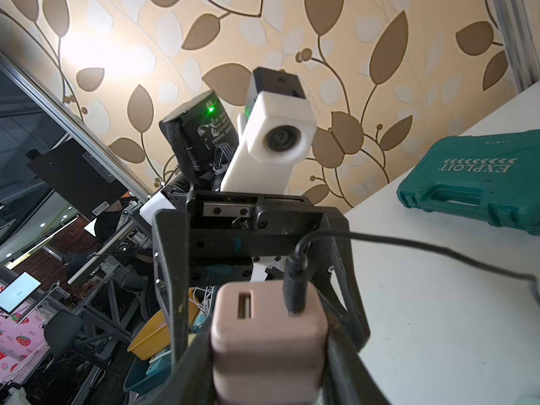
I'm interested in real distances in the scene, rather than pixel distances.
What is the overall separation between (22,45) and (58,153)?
284 mm

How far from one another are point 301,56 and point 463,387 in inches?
26.04

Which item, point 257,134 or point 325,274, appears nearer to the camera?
point 257,134

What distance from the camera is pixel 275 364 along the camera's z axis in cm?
8.5

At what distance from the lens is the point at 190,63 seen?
0.577m

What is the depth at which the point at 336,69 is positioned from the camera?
23.68 inches

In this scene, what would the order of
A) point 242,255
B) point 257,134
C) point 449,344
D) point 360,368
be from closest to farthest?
point 360,368, point 257,134, point 242,255, point 449,344

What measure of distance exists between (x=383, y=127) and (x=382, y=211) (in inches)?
9.50

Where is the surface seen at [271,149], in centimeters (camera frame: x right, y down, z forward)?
(0.1, -3.3, 14.8)

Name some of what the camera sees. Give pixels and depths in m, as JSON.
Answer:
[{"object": "ribbed teal plastic case", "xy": [496, 189], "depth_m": 0.392}]

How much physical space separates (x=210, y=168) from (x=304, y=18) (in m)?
0.526

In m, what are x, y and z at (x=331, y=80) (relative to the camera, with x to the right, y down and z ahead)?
(0.165, -0.309, 0.612)

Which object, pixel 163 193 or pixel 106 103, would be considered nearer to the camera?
pixel 163 193

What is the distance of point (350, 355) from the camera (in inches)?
2.96

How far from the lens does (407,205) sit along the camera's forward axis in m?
0.552

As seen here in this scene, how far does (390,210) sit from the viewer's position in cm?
58.9

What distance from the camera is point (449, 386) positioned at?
0.998ft

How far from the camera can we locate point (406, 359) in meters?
0.352
